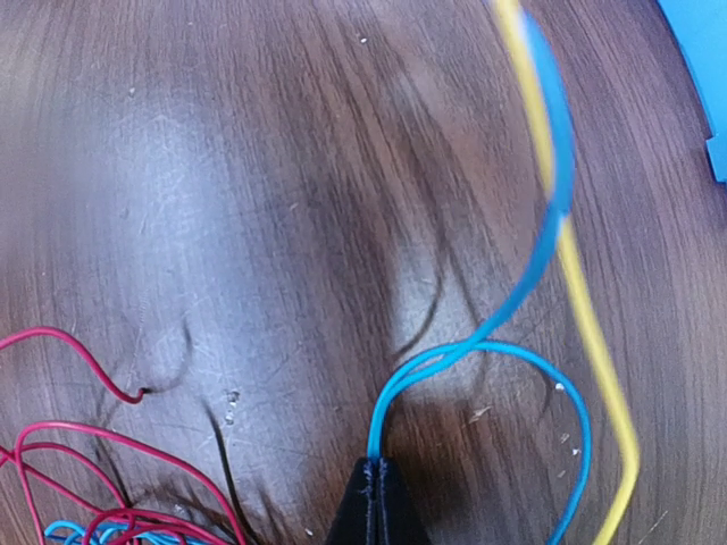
est. distance the surface at (99, 382) to the surface at (86, 493) (cm) ... 4.5
the surface at (98, 91) depth estimate (cm) ... 10.4
the surface at (483, 343) distance from viewpoint (cm) ... 9.7
range to the surface at (99, 382) (cm) ... 9.6
camera-to-surface at (148, 495) distance (cm) ... 9.3
estimated depth of the surface at (193, 353) (cm) ... 9.7
